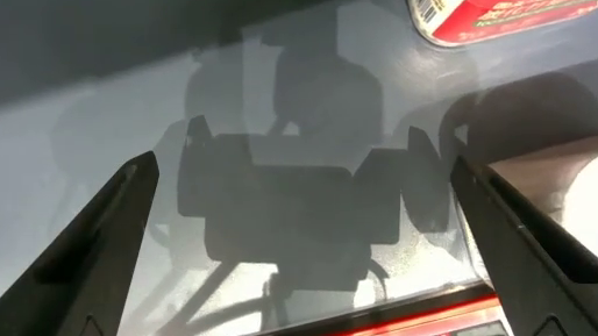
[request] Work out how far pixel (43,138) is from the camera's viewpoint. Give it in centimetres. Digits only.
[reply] 17.2
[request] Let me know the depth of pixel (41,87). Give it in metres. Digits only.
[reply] 0.173
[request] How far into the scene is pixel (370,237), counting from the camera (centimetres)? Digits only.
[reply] 16.9
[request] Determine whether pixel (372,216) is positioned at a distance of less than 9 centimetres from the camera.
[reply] no
